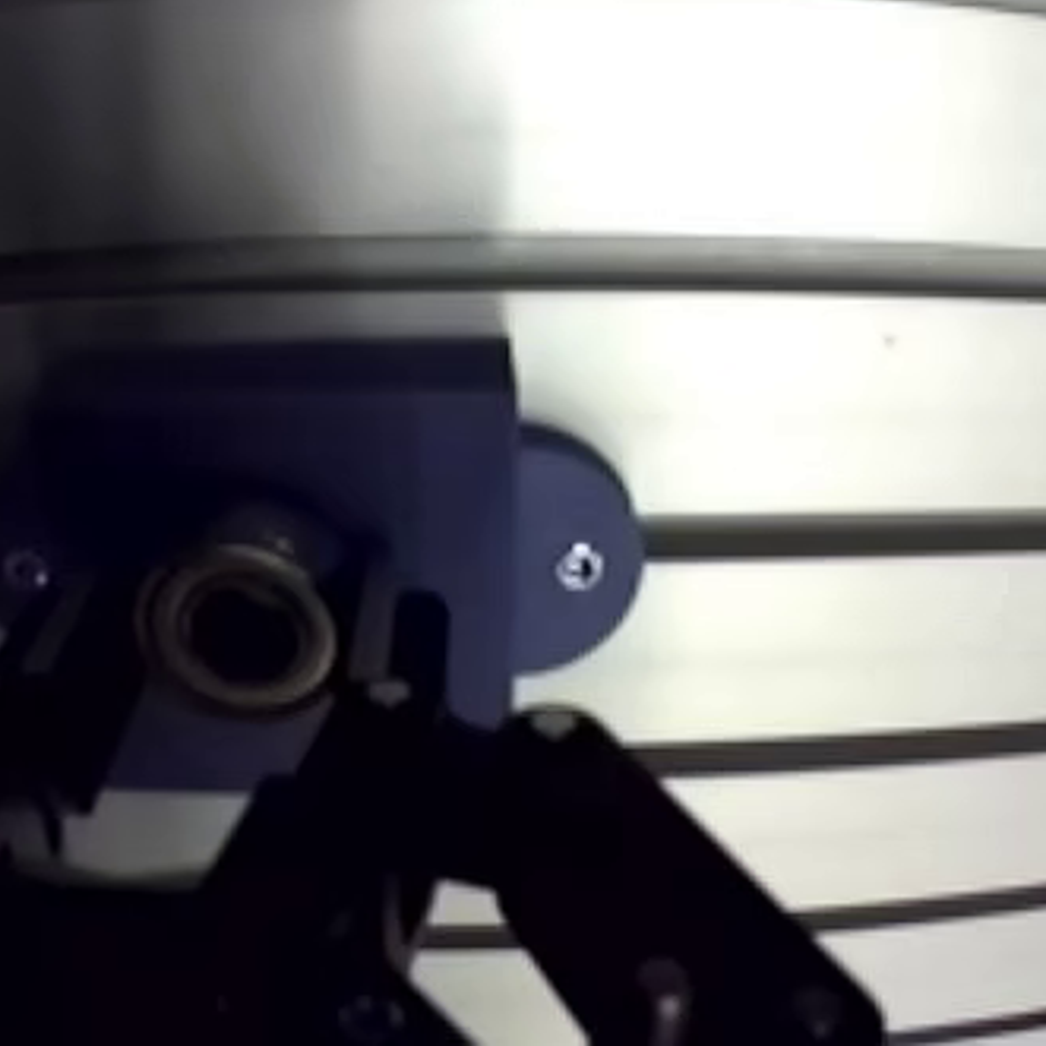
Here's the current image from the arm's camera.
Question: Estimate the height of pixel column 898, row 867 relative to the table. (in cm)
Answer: about 0.0 cm

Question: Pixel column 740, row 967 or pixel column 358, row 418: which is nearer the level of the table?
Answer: pixel column 358, row 418

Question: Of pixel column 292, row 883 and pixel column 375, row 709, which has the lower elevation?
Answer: pixel column 375, row 709

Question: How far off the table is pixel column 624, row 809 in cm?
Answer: about 9.9 cm

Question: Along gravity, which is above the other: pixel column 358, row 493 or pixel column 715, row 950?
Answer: pixel column 715, row 950

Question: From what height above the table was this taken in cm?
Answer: about 18.8 cm

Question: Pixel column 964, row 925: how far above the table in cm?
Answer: about 0.0 cm

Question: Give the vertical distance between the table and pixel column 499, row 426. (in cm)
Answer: about 2.5 cm

